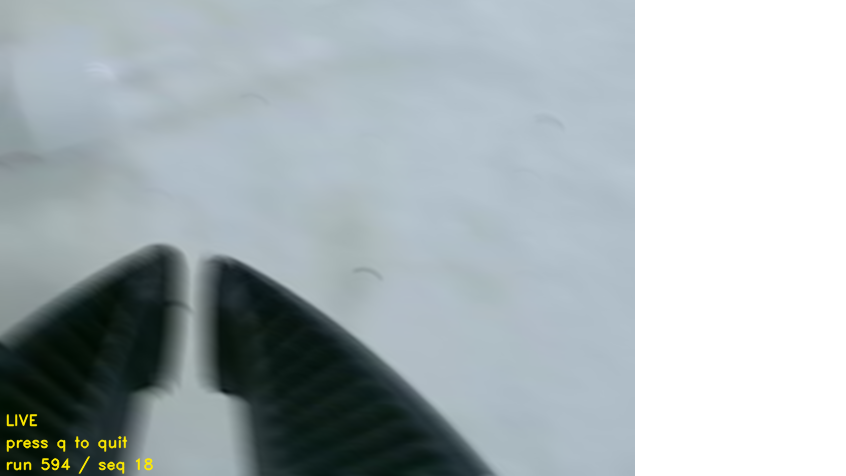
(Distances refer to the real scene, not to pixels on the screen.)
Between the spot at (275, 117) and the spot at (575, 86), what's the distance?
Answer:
70 millimeters
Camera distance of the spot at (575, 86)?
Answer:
206 millimeters
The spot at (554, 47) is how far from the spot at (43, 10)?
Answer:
119 millimeters
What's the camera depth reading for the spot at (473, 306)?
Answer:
186 millimeters
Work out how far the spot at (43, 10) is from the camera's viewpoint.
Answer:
192 millimeters
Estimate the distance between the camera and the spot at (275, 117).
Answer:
193 millimeters
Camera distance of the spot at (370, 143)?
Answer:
194 millimeters
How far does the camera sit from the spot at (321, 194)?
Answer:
189 millimeters
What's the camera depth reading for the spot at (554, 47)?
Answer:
208 millimeters
